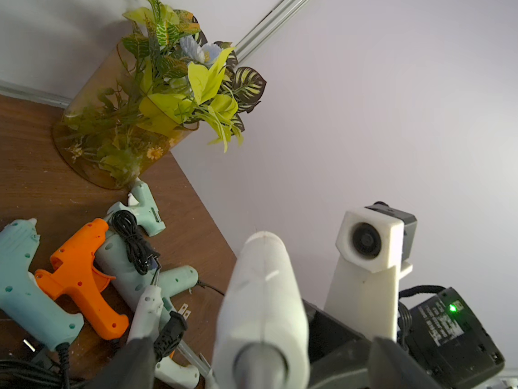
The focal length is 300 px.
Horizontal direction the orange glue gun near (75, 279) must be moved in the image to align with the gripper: right.
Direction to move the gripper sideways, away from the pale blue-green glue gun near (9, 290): right.
